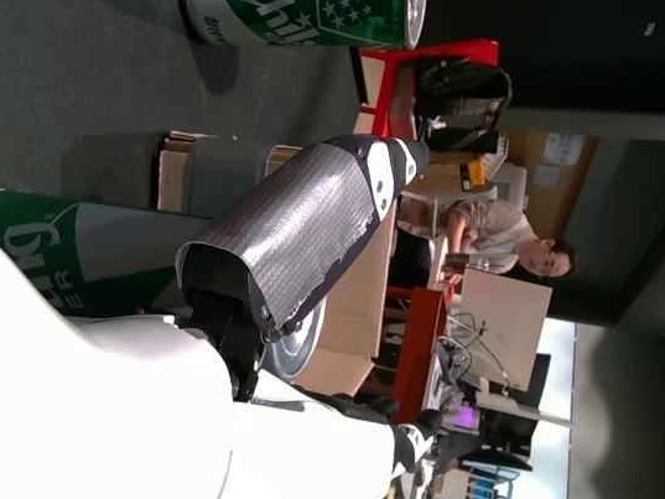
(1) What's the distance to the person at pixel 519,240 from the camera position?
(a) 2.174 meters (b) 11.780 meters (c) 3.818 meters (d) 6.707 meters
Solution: (a)
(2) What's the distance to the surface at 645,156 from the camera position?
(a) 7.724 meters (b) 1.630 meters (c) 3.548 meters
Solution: (c)
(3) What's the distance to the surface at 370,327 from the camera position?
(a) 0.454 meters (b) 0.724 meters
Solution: (a)
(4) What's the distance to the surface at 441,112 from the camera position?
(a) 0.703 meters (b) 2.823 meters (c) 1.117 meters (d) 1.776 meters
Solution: (d)
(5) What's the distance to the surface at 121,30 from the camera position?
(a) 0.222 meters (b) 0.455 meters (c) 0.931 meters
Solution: (a)
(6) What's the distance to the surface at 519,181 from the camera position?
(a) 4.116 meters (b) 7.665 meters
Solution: (a)
